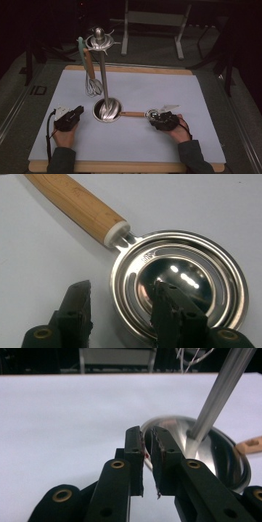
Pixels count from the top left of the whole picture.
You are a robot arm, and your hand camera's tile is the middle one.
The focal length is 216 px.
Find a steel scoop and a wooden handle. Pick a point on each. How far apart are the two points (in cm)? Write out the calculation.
Steel scoop: pixel (189, 270), depth: about 12.3 cm
Wooden handle: pixel (73, 201), depth: about 13.9 cm
Difference in the image plane: about 8.2 cm
Depth difference = 13.9 - 12.3 = 1.6 cm
Straight-line distance = sqrt(difference in the image plane^2 + depth difference^2) = sqrt(8.2^2 + 1.6^2) = 8.4 cm
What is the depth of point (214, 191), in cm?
16.2
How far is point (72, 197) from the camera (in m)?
0.140
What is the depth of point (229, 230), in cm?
14.8
